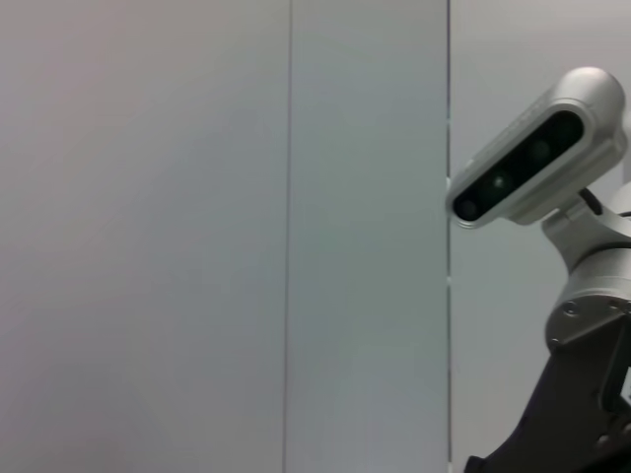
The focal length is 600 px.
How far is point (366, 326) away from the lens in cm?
65.2

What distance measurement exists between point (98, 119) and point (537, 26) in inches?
23.76

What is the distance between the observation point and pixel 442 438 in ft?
2.555

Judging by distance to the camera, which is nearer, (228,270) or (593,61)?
(228,270)

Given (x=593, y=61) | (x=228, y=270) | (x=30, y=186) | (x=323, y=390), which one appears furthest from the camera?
(x=593, y=61)

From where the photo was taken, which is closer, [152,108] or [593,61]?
[152,108]

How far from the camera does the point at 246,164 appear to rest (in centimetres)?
51.7

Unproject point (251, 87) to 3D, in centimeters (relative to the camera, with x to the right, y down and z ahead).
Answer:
(-5.0, -13.2, 52.4)

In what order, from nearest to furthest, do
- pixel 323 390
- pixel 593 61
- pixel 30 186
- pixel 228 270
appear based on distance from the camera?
pixel 30 186 < pixel 228 270 < pixel 323 390 < pixel 593 61

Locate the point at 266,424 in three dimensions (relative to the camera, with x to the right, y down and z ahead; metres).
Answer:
(-0.037, 0.161, 0.524)

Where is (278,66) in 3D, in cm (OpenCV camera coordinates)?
(-2.8, -15.9, 55.3)

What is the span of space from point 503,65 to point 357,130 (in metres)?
0.275

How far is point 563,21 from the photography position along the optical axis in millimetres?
765

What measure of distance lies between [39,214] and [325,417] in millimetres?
340

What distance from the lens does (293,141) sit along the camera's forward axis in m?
0.566

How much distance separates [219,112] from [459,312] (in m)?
0.476

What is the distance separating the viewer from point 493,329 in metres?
0.804

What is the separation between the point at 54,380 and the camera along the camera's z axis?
1.247ft

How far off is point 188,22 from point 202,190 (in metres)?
0.131

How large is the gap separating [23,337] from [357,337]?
35.4 cm

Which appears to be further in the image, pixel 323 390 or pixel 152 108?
pixel 323 390

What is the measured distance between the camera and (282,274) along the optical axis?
21.54 inches

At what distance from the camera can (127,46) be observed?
0.428 m
